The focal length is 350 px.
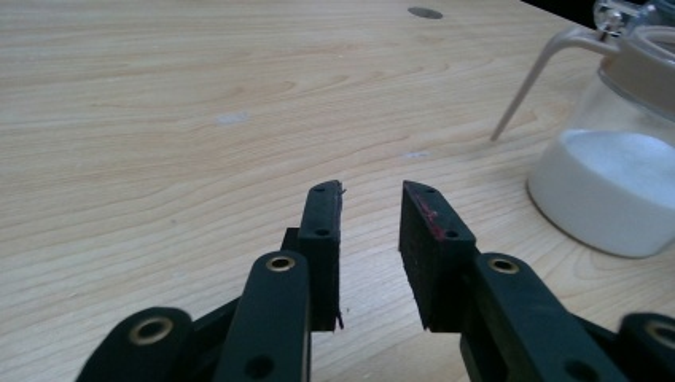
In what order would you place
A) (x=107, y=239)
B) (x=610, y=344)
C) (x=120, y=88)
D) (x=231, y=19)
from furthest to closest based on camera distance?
(x=231, y=19) → (x=120, y=88) → (x=107, y=239) → (x=610, y=344)

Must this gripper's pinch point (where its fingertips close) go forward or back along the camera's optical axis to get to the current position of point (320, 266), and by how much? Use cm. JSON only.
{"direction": "back", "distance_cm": 3.8}

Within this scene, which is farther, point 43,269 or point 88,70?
point 88,70

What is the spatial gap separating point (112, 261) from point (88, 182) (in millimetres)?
57

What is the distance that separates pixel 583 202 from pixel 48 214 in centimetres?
26.1

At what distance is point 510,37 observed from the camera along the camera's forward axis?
44.3cm

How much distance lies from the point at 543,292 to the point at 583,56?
0.49 m

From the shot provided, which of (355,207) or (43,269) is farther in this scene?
(355,207)

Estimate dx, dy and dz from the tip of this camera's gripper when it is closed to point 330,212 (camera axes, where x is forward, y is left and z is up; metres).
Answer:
(-0.029, 0.011, 0.002)

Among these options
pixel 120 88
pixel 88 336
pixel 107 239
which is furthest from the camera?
pixel 120 88

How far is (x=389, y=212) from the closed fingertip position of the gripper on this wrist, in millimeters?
77

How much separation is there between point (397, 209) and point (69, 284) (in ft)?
0.50

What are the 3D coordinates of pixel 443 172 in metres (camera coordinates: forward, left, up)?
(0.220, -0.067, 0.012)

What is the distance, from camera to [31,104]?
21.8 centimetres

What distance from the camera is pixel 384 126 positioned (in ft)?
0.82

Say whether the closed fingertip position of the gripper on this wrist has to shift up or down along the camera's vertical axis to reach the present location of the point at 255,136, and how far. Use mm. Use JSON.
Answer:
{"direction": "up", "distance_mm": 43}

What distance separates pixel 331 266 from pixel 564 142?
0.566 ft

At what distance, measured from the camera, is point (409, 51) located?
1.184ft

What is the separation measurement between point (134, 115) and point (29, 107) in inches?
2.47

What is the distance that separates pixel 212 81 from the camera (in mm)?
266

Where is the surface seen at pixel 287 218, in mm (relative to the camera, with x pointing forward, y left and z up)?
(176, 26, -14)

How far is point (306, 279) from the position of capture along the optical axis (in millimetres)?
65

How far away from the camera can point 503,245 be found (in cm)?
18.1

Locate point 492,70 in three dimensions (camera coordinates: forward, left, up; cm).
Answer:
(35.3, -15.9, 12.4)

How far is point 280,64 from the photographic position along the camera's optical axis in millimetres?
303

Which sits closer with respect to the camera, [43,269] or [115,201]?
[43,269]

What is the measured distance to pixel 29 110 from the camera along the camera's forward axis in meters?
0.21
